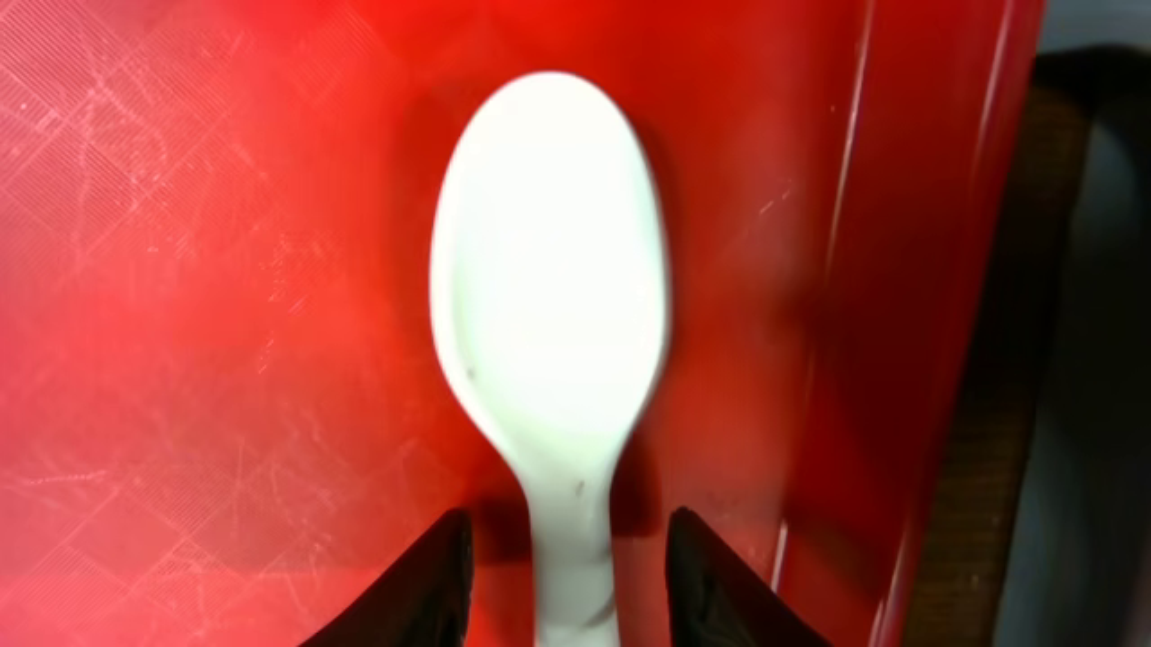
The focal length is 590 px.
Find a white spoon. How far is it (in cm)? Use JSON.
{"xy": [549, 270], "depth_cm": 8.3}
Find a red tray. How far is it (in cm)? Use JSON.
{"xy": [178, 270], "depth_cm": 8.3}
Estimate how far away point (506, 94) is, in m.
0.079
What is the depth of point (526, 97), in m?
0.079
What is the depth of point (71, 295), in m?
0.082
